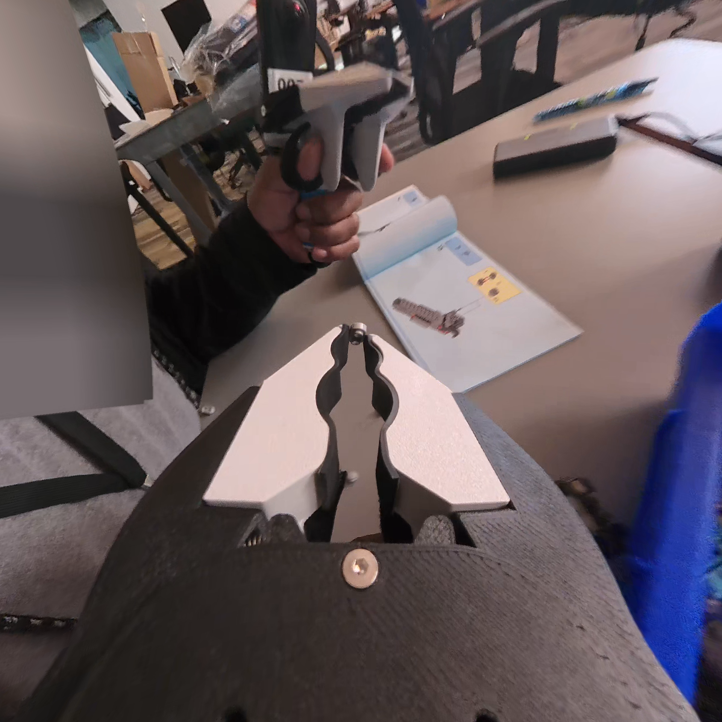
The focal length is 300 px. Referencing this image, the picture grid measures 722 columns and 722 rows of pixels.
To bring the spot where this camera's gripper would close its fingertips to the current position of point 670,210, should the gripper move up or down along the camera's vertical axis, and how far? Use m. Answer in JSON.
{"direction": "up", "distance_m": 0.125}

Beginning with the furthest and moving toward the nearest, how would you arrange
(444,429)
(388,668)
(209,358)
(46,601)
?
(209,358), (46,601), (444,429), (388,668)

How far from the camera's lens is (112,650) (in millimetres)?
42

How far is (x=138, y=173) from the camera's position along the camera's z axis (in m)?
4.260

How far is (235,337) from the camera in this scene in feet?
1.280

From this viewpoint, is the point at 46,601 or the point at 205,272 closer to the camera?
the point at 46,601

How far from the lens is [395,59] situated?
3.363 m

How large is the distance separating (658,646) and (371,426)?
187mm

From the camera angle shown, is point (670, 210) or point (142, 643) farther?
point (670, 210)

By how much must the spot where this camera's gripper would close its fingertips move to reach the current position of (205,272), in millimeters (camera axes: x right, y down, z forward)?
(-169, -82, 179)

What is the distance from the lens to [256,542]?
0.061 meters

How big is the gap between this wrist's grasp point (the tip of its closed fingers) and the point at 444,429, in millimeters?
82

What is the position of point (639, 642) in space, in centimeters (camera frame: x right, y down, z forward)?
(4.3, 4.3, 4.7)

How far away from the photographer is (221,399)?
1.151ft

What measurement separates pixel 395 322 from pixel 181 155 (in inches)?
104.28

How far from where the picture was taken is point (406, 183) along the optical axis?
488mm

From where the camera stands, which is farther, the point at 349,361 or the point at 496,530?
the point at 349,361

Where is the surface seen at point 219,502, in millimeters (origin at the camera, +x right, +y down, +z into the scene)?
(-30, 30, 64)

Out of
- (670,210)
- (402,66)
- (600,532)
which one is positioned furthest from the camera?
(402,66)

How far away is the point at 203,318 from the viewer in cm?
35.8

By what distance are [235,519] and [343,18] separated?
5435 millimetres

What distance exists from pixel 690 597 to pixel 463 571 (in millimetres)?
135

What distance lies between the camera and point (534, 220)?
33.6cm

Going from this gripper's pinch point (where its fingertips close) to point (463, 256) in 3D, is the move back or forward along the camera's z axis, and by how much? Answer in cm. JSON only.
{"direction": "forward", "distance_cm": 18.8}

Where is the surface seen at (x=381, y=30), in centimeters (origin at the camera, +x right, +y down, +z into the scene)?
(22.0, -348.9, 319.9)

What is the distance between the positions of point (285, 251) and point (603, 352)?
0.946ft

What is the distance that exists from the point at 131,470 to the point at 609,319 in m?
0.405
